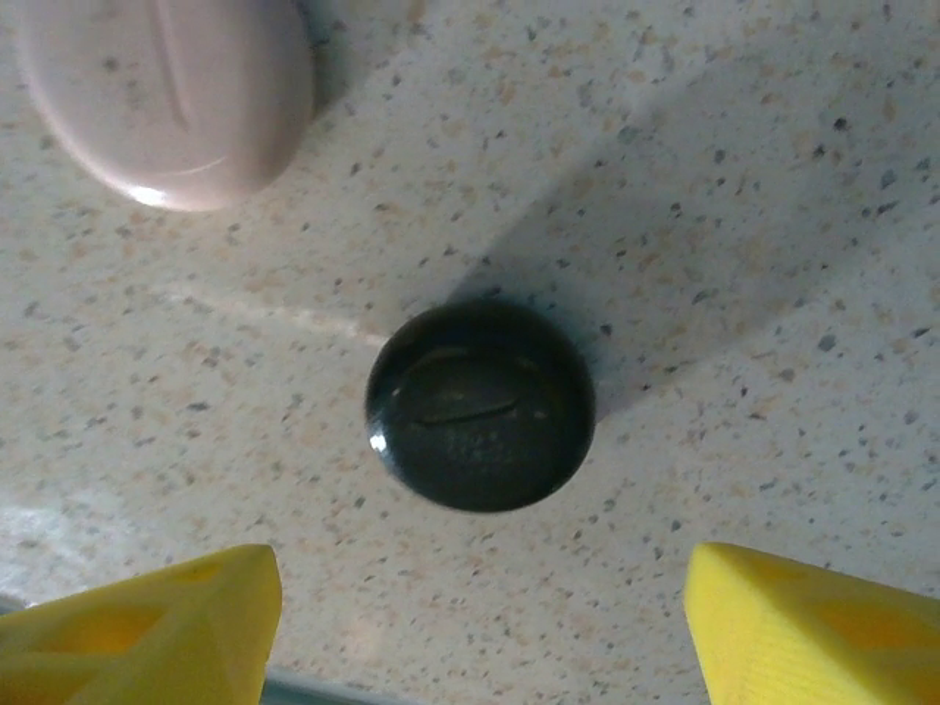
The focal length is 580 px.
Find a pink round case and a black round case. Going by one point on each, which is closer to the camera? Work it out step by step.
Pink round case: at (165, 91), depth ≈ 9.3 cm
Black round case: at (481, 407), depth ≈ 11.6 cm
Compare the depths: 9.3 < 11.6
Answer: pink round case
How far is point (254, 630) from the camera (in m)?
0.085
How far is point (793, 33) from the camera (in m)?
0.098
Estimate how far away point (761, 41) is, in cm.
9.9
